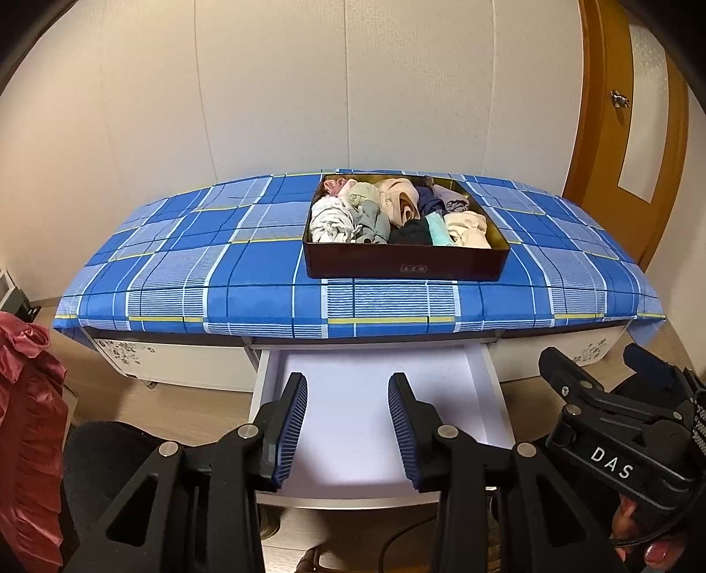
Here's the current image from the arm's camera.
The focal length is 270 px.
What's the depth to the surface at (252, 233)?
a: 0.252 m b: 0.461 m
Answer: b: 0.461 m
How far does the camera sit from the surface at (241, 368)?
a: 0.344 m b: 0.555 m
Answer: b: 0.555 m
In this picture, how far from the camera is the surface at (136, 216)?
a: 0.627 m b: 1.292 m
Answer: a: 0.627 m
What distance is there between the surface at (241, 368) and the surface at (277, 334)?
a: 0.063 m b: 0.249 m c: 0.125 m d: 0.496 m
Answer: b: 0.249 m
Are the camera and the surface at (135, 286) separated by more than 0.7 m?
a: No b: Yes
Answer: a: No
